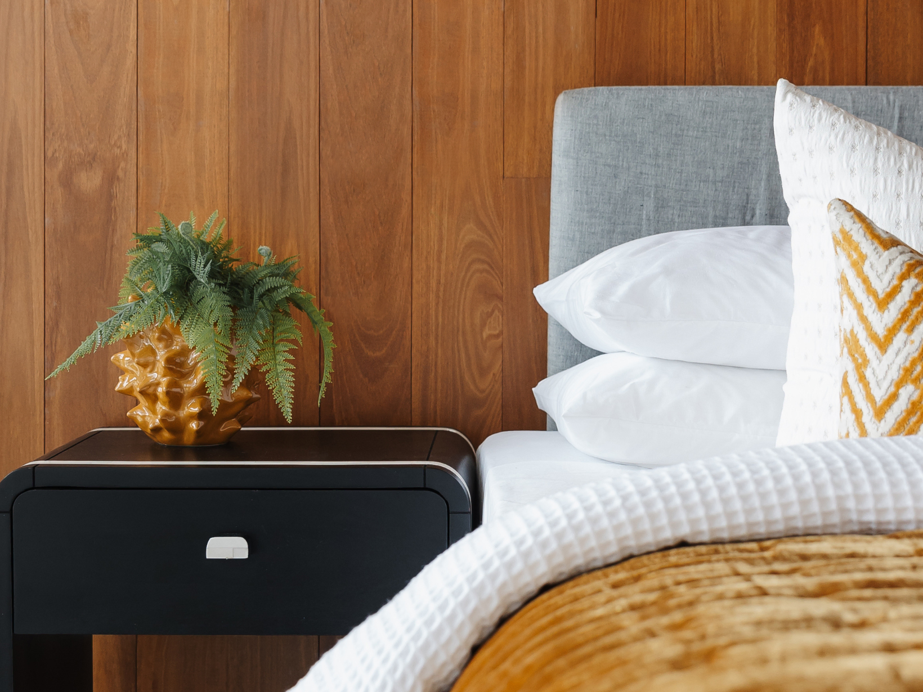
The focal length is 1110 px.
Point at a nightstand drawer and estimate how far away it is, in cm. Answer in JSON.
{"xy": [202, 593], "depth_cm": 120.2}
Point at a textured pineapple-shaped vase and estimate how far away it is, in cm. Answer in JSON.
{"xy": [177, 391], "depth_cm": 131.7}
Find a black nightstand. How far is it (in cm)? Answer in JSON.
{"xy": [193, 562], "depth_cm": 120.2}
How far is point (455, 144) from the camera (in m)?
1.553
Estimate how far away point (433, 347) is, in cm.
158.2
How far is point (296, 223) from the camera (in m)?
1.554
